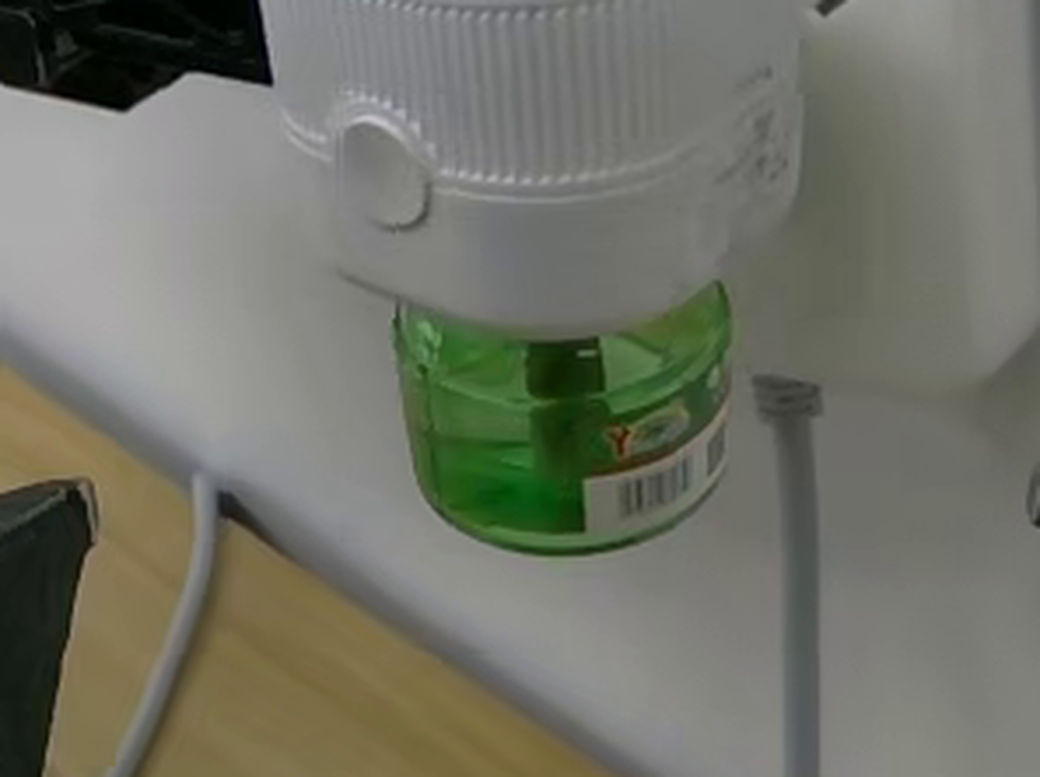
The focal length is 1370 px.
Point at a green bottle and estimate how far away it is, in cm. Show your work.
Location: (565, 411)
Edge pixels: (406, 436), (728, 414)
Apparent span = √((728 − 406)² + (436 − 414)²) = 323 px
Physical span ≈ 4.3 cm
Distance from the camera = focal length × physical span / apparent span = 1370 × 4.3 / 323 = 18.2 cm
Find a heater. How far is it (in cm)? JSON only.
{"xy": [530, 61], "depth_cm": 13.9}
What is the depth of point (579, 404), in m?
0.171
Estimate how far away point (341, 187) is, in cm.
15.9
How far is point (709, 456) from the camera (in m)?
0.186
